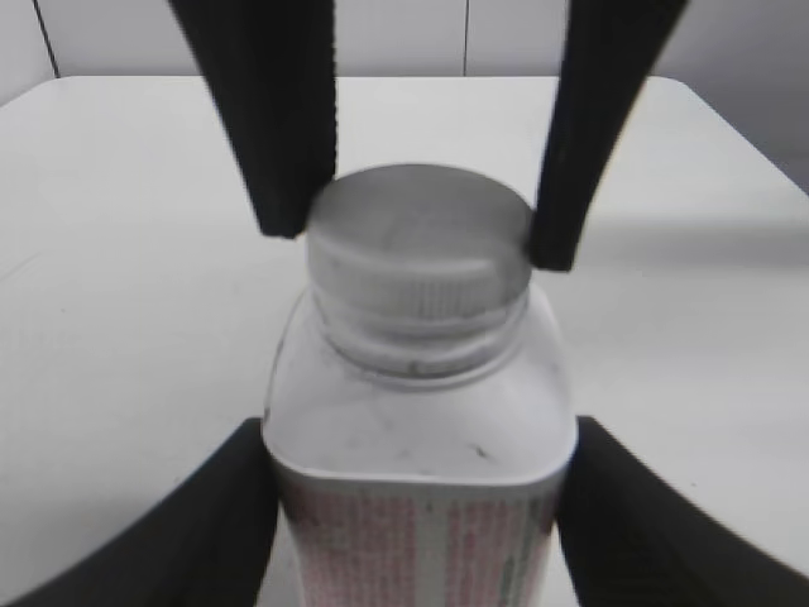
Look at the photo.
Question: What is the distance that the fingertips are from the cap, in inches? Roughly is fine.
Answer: around 2 in

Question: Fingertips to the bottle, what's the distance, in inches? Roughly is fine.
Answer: around 1 in

